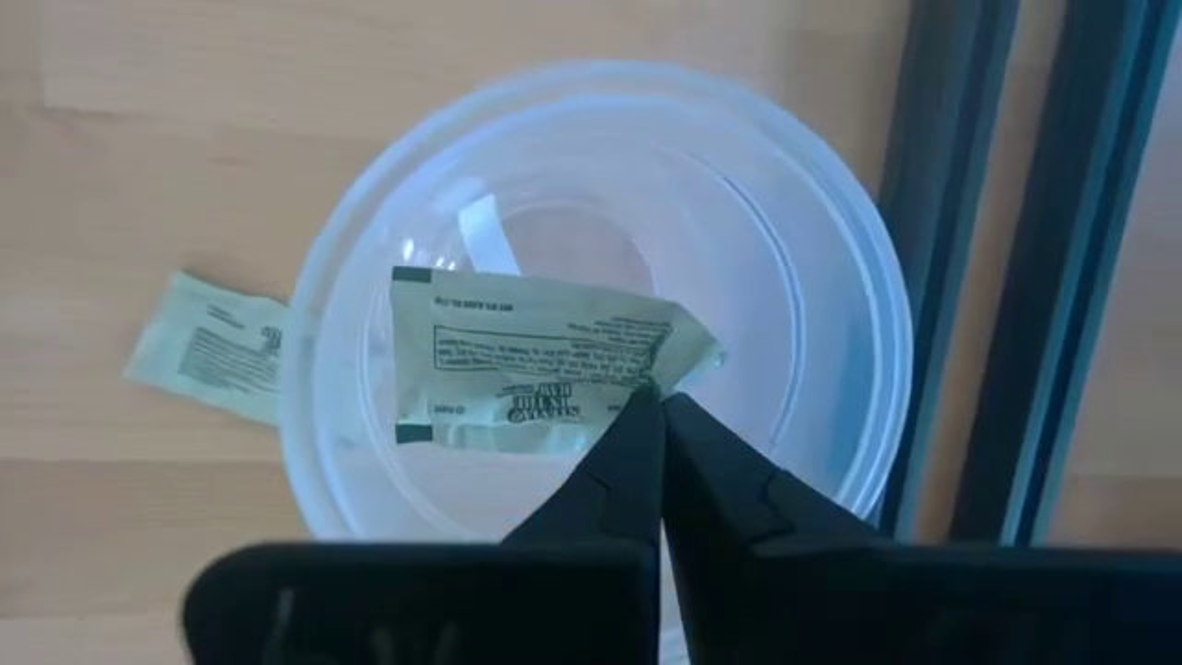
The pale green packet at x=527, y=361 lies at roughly 10.3 centimeters from the camera.
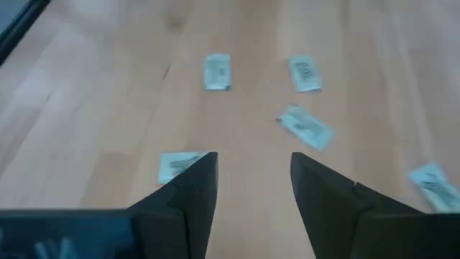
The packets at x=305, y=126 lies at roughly 27.9 centimeters from the camera.
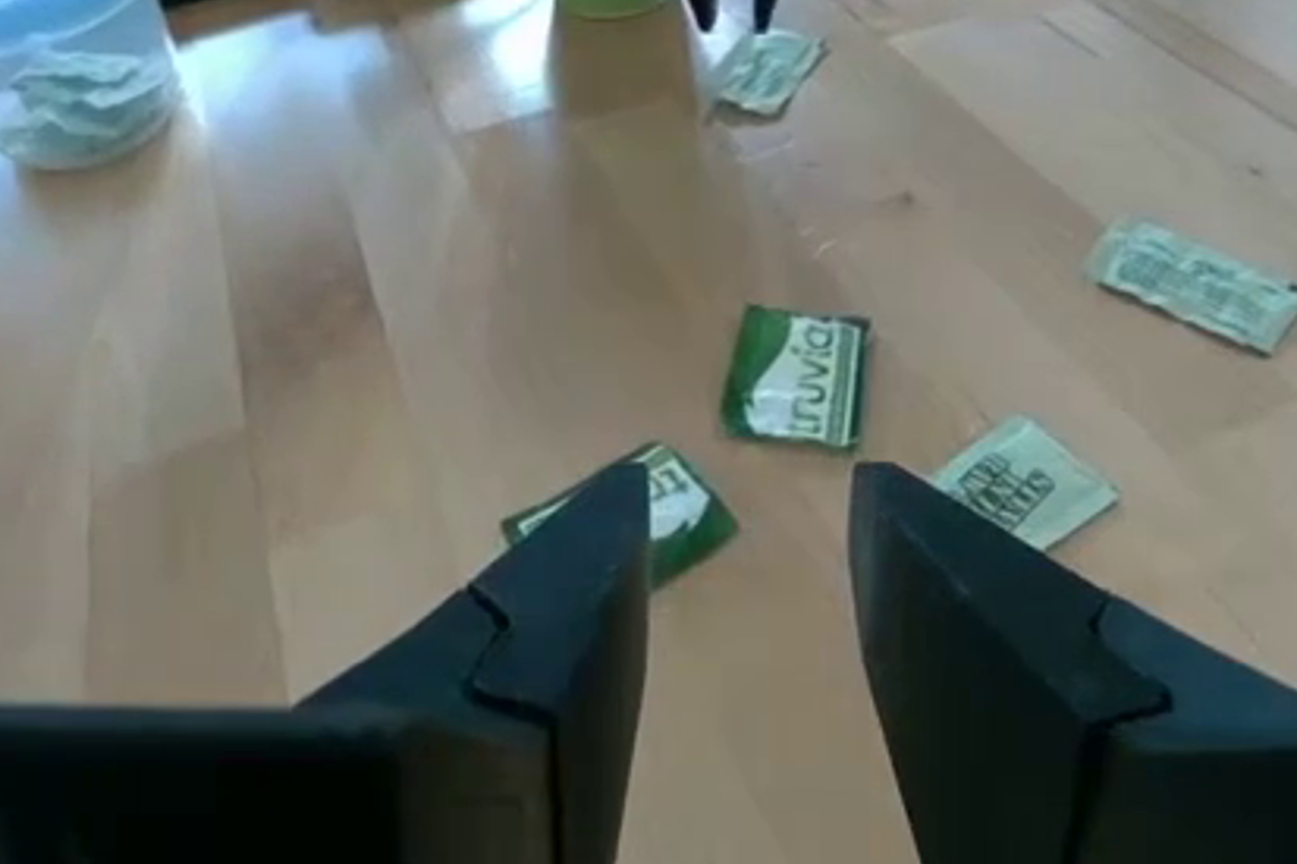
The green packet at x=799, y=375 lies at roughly 30.6 centimeters from the camera.
